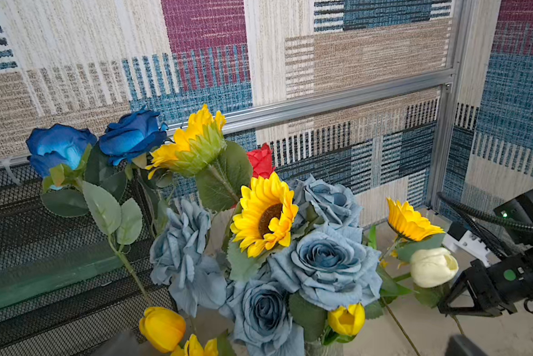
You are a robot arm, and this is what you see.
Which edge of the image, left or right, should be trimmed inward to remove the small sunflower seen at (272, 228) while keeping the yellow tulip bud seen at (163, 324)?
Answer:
Right.
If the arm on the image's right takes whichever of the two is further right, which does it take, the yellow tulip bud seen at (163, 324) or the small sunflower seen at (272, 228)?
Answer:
The small sunflower.
